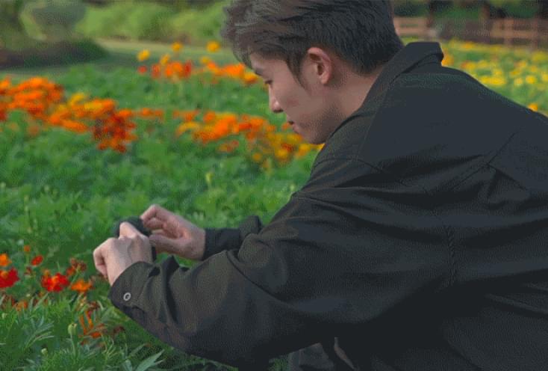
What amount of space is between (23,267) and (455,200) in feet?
6.38

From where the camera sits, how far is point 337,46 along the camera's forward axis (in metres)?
1.93

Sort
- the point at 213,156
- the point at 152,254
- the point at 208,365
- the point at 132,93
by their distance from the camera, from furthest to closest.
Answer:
the point at 132,93 → the point at 213,156 → the point at 208,365 → the point at 152,254

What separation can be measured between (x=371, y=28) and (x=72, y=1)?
834 inches

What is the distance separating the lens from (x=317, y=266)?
5.42ft

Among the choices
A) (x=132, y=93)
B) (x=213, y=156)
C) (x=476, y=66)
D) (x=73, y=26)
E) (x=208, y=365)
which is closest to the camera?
(x=208, y=365)

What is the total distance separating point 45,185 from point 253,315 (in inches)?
120

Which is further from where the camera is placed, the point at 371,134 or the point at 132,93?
the point at 132,93

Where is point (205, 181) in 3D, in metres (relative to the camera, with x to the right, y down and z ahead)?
(-0.39, -0.02, 4.85)

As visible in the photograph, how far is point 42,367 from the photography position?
207 cm

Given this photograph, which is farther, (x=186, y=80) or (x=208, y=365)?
(x=186, y=80)

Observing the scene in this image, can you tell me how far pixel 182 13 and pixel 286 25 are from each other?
1125 inches

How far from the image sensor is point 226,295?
170cm

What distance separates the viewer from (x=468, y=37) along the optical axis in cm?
2906

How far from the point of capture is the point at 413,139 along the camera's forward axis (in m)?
1.67

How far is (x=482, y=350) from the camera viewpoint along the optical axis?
1.75 metres

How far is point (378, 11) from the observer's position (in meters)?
2.01

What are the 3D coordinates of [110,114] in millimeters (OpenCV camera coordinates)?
(-1144, -493, 5867)

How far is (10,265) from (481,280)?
1.99 m

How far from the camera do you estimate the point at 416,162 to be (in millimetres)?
1649

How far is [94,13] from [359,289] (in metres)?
30.1

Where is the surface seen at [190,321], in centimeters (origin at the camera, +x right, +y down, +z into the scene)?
(-17, 28, 175)

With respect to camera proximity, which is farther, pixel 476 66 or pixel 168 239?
pixel 476 66
